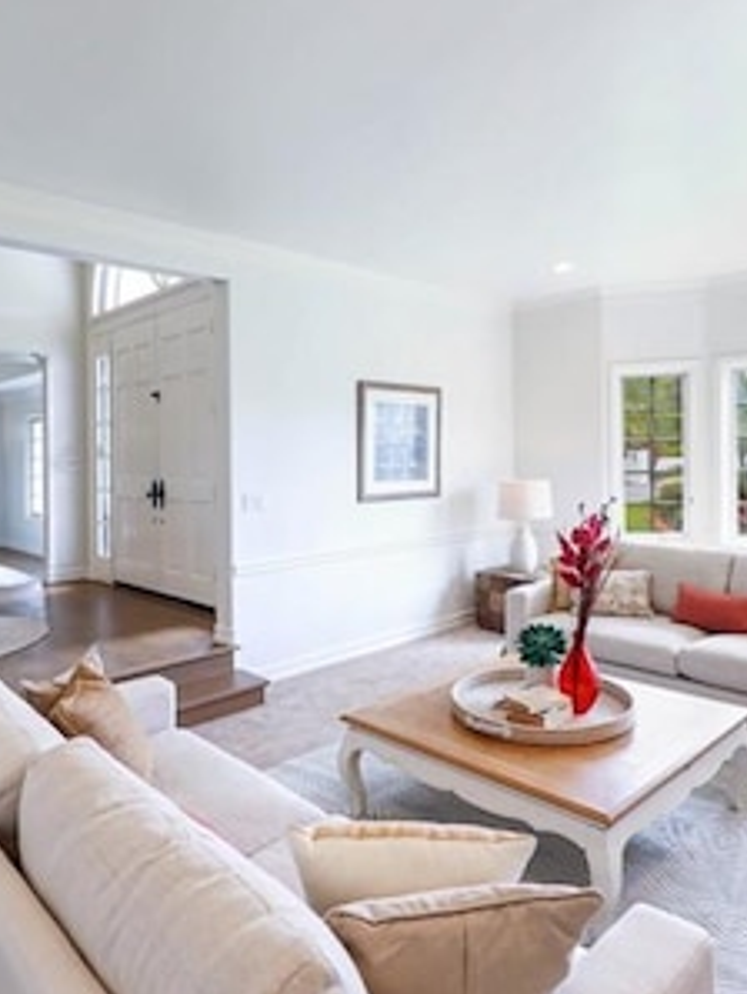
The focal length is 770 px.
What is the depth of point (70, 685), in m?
2.133
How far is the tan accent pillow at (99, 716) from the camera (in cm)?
198.0
